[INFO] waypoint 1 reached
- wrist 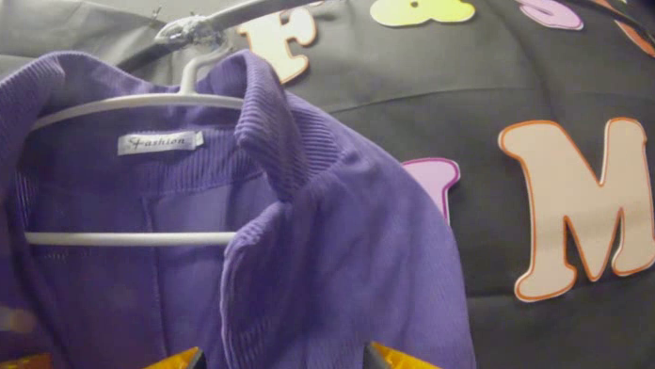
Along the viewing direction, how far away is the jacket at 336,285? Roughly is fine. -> Roughly 15 centimeters.
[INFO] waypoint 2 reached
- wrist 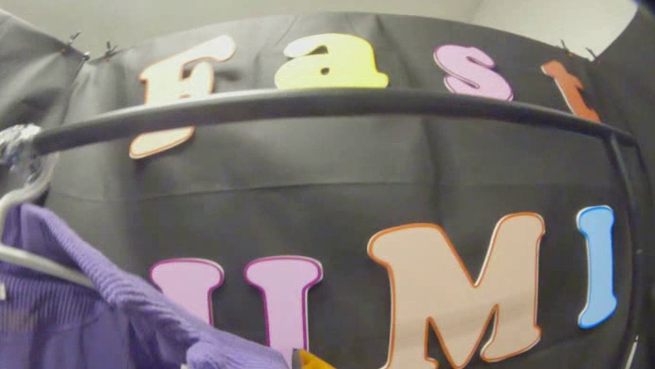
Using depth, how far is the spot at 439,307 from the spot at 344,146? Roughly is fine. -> Roughly 33 centimeters.
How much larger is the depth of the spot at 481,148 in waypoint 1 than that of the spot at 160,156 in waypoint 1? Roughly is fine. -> Roughly 27 centimeters.
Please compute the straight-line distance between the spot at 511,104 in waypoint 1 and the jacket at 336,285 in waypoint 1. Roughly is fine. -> Roughly 46 centimeters.
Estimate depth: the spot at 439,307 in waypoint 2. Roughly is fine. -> Roughly 39 centimeters.
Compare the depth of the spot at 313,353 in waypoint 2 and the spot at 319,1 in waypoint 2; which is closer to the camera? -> The spot at 313,353 in waypoint 2.
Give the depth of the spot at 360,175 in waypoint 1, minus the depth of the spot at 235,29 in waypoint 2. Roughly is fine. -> -53 centimeters.
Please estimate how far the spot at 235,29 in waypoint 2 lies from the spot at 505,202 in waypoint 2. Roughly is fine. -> Roughly 79 centimeters.
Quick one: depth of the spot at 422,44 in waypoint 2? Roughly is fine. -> Roughly 67 centimeters.
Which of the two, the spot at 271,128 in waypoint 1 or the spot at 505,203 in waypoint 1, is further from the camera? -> The spot at 505,203 in waypoint 1.
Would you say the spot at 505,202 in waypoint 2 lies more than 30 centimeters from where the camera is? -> Yes.
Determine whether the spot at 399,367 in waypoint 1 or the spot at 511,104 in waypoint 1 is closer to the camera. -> The spot at 399,367 in waypoint 1.
